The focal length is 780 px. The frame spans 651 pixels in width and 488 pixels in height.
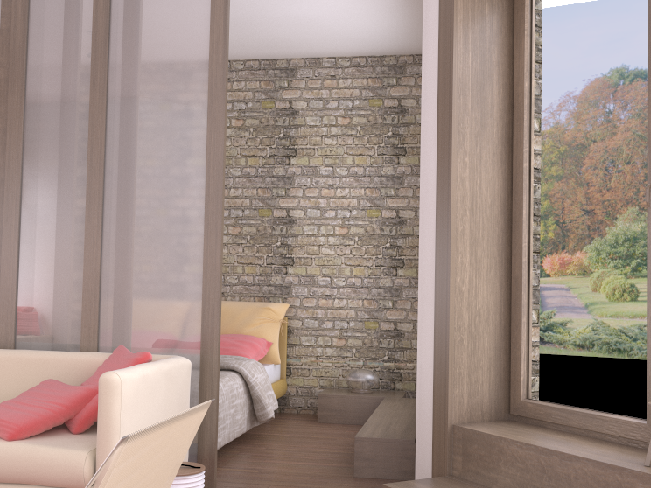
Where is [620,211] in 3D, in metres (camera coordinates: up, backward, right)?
(0.14, -3.37, 1.29)

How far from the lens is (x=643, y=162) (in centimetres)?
328

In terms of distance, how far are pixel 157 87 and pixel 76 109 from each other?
1.72 feet

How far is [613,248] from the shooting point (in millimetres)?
3393

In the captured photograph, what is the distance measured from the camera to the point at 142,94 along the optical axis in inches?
172

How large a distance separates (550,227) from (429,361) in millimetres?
890

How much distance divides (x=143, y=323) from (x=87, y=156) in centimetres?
99

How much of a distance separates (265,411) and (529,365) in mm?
2336

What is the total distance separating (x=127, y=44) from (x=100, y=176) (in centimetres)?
76

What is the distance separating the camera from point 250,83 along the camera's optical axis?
7229 millimetres

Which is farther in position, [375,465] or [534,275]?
[375,465]

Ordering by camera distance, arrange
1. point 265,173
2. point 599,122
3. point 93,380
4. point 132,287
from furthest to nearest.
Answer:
point 265,173 → point 132,287 → point 93,380 → point 599,122

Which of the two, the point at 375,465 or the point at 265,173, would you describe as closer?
the point at 375,465

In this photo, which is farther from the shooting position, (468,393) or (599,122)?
(468,393)

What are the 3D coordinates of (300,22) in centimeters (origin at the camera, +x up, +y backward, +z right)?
(177, -621, -20)

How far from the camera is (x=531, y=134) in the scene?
386cm

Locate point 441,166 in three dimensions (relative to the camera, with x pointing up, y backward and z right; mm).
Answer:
(382, -3837, 573)

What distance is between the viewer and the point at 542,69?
3817 millimetres

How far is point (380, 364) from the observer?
6850 millimetres

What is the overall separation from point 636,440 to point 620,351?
0.38 m

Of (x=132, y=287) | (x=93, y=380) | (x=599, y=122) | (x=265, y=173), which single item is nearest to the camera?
(x=599, y=122)

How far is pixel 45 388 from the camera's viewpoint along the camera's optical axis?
369 centimetres

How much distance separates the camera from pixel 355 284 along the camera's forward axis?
273 inches
